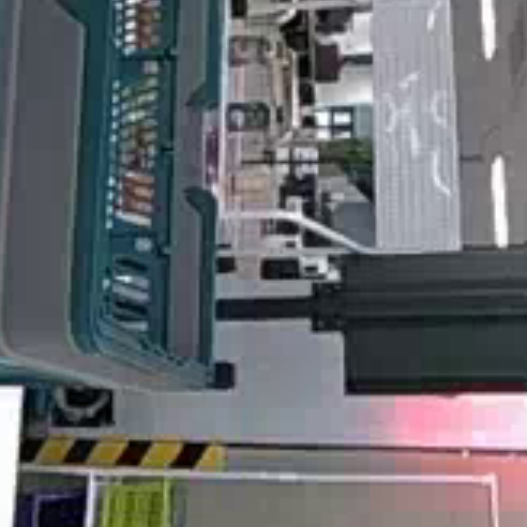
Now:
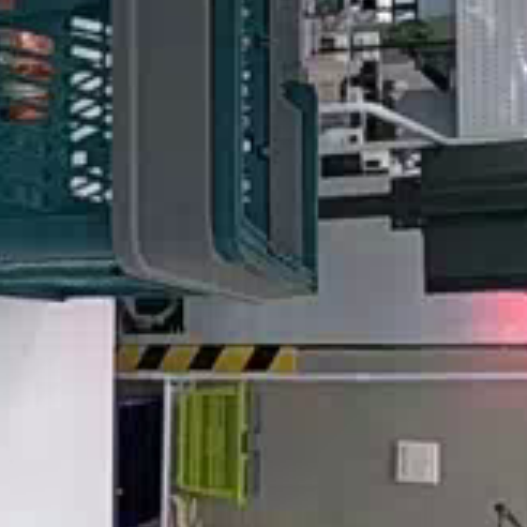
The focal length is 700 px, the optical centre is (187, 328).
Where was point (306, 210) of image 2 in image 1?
[203, 308]
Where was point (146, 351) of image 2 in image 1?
[73, 445]
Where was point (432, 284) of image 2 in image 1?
[352, 385]
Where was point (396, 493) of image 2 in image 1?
out of view
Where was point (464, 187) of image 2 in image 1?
[379, 294]
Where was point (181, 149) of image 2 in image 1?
[45, 244]
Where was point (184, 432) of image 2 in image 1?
out of view
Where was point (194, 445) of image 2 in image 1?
out of view
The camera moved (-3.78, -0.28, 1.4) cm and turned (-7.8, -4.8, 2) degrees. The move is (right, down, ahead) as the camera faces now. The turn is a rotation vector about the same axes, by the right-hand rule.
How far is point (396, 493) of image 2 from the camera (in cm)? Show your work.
Same point in image 1: out of view, so can't triangulate
Depth by eye ≈ 213.8 cm
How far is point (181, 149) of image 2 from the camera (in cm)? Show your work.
Same point in image 1: (45, 244)
Lens distortion: small
Corrected for the turn = (45, 244) rotated by (7.8, 4.8, -2) degrees = (98, 151)
Shift in x = 98 − 181 = -83 px
Pixels from centre = 98 − 187 = -89 px
Depth = (focal length × move right − pixels from centre × move ahead) ÷ shift = (700 × (-3.78) − (-89) × 1.4) ÷ (-83) = (-2646 − (-124.6)) ÷ (-83) = -2521.4 ÷ (-83) = 30.4 cm
